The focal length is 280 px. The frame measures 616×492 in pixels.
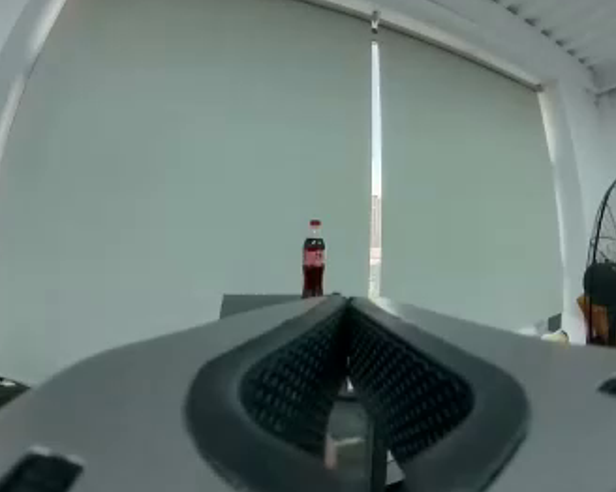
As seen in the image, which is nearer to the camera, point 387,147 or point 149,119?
point 149,119

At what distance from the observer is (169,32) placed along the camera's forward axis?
3.227 feet

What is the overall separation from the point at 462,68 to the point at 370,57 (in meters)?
0.738

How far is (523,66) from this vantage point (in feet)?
4.859

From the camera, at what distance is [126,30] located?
93.1 cm

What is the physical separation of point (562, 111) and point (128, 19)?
3027mm

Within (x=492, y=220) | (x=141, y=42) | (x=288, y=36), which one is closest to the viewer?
(x=141, y=42)

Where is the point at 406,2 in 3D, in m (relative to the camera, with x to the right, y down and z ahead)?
(0.529, -1.327, 1.119)

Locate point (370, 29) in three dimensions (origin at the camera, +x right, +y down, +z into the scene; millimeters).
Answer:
(333, -1202, 1244)

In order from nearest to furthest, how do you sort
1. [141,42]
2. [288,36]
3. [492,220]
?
[141,42], [288,36], [492,220]

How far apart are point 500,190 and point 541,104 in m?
1.131

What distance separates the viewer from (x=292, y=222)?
118.1 cm

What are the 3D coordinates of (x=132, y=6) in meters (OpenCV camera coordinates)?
(-0.879, -1.032, 0.919)

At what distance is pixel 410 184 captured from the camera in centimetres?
133.0

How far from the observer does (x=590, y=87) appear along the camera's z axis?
1702mm

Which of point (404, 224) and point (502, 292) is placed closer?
point (404, 224)

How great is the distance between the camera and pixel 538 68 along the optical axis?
4.815ft

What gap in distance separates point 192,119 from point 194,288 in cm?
66.6

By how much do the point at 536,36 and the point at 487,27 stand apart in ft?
2.257

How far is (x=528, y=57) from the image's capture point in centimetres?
139.1

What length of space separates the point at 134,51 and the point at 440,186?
1632mm

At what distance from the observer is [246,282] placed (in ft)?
3.761
